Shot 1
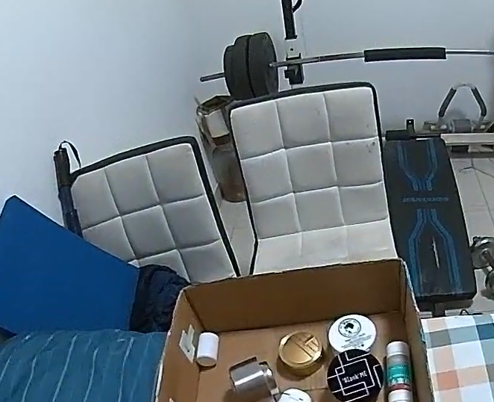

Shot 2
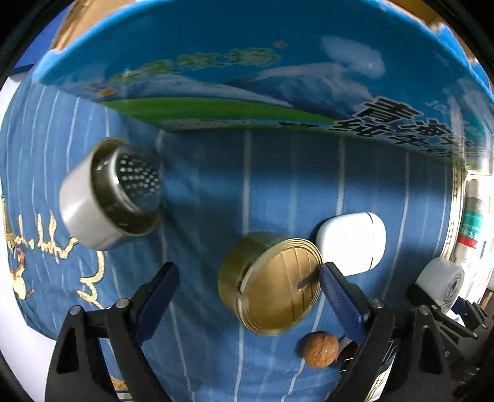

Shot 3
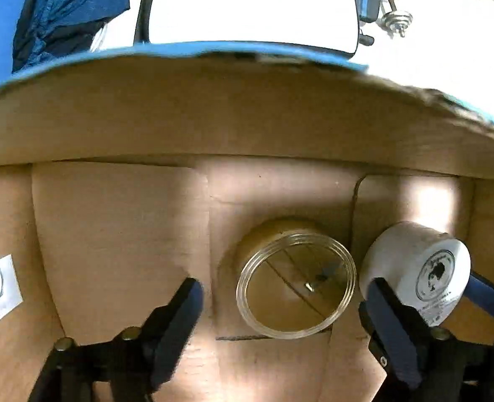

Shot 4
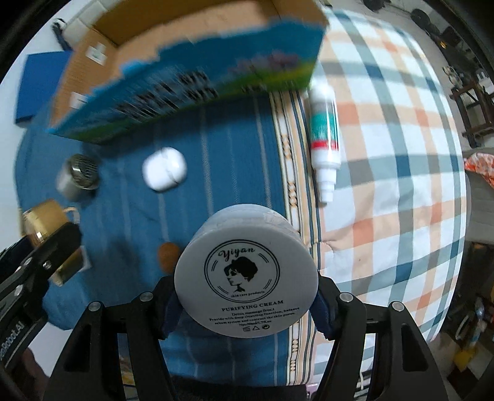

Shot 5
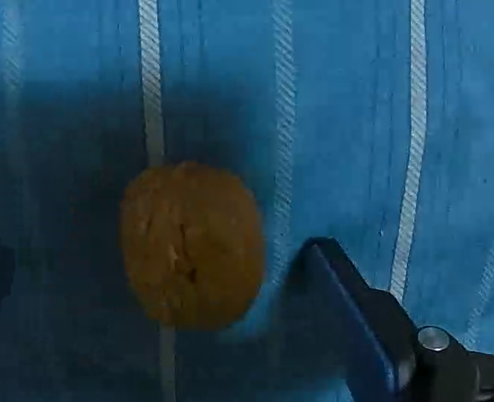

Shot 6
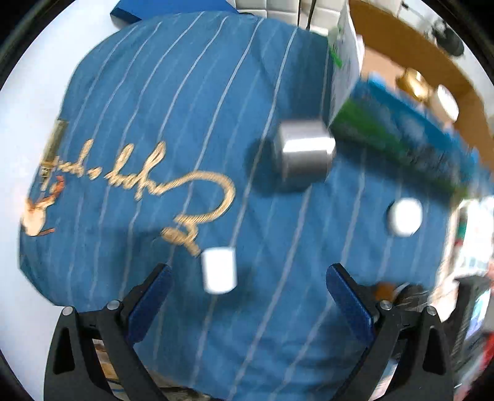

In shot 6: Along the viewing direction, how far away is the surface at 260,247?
Looking through the camera, the surface at 260,247 is about 220 millimetres away.
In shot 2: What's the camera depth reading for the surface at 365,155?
Measured from the camera, the surface at 365,155 is 112 millimetres away.
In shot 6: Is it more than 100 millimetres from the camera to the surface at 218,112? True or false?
True.
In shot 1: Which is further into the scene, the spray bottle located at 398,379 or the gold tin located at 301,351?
Of the spray bottle located at 398,379 and the gold tin located at 301,351, the one farther from the camera is the gold tin.
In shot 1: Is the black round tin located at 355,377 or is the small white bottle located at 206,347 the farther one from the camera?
Between the black round tin located at 355,377 and the small white bottle located at 206,347, the more distant from the lens is the small white bottle.
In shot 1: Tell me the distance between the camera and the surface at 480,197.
Measured from the camera, the surface at 480,197 is 1973 millimetres away.
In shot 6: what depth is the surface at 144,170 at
The surface at 144,170 appears at a camera distance of 234 millimetres.
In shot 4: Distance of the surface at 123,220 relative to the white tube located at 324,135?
Going straight from the white tube located at 324,135 to the surface at 123,220 covers 262 millimetres.
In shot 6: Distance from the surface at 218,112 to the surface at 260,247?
In the real scene, the surface at 260,247 and the surface at 218,112 are separated by 184 millimetres, point to point.
